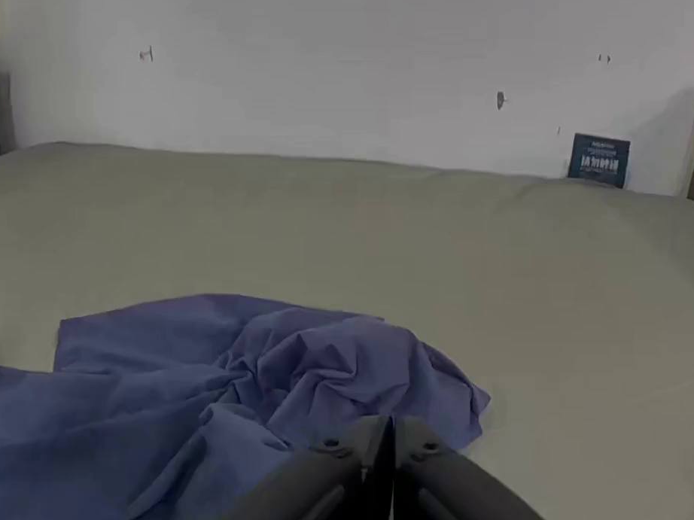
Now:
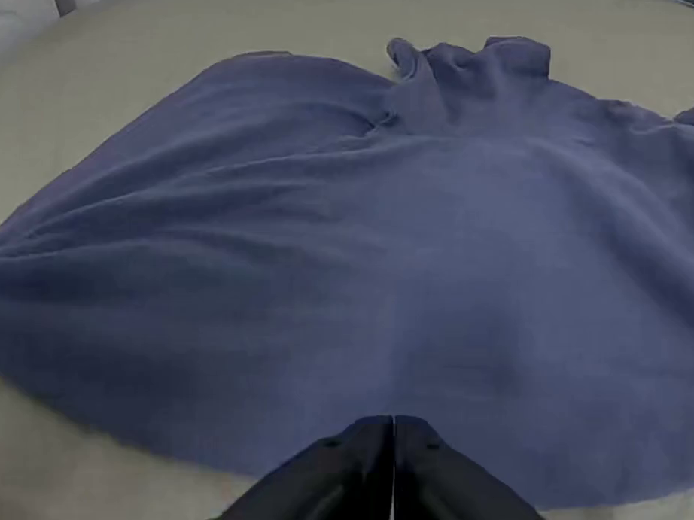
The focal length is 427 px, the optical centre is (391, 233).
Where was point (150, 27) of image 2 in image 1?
[74, 208]
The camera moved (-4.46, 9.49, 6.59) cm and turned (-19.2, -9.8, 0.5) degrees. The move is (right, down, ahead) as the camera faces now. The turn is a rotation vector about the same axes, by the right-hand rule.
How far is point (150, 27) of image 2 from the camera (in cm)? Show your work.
Match in image 1: (74, 208)
Lens distortion: too large to triangulate
Depth ≈ 62.6 cm
